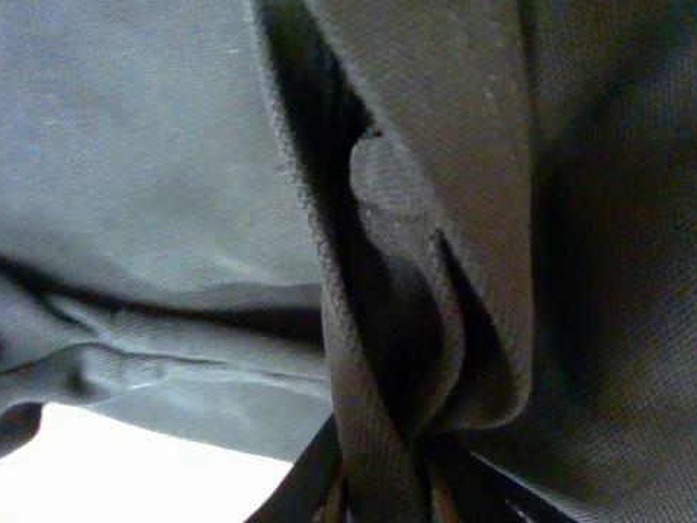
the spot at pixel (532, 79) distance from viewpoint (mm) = 75
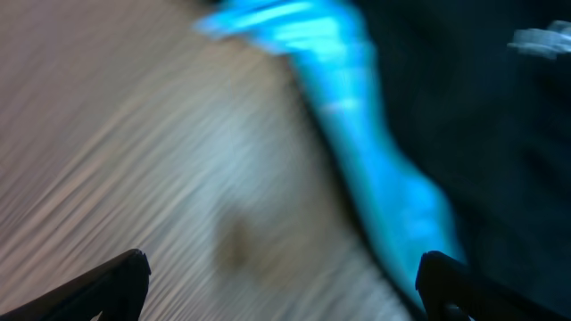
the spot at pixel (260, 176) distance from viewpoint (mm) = 183
